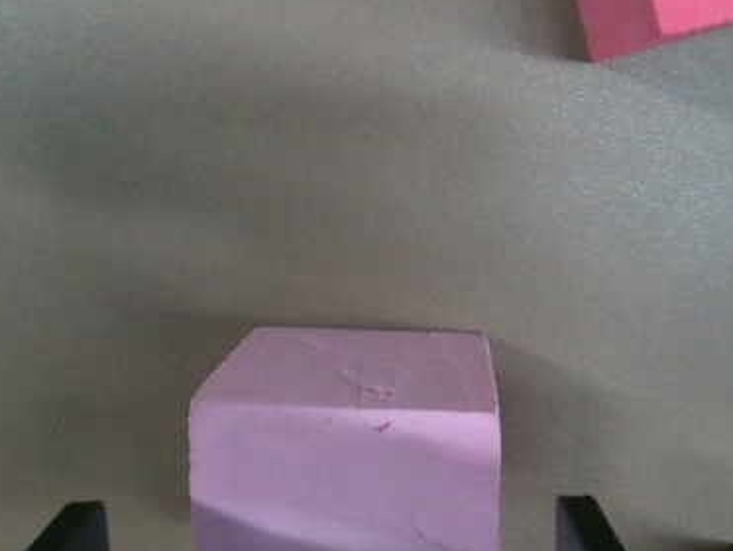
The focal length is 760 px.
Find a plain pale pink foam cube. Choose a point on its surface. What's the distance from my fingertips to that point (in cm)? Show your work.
Where the fingertips would meet: pixel (333, 508), depth ≈ 16.4 cm
Plain pale pink foam cube: pixel (346, 445), depth ≈ 14.9 cm
Ahead = object depth − fingertip depth = 14.9 − 16.4 = -1.5 cm
Right of the fingertips ≈ 0.4 cm
Down from the fingertips ≈ -1.8 cm
Distance = √(ahead² + right² + down²) = √((-1.5)² + 0.4² + (-1.8)²) = 2.4 cm
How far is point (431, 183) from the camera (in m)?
0.20
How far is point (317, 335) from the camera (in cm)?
20.2
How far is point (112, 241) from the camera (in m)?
0.21
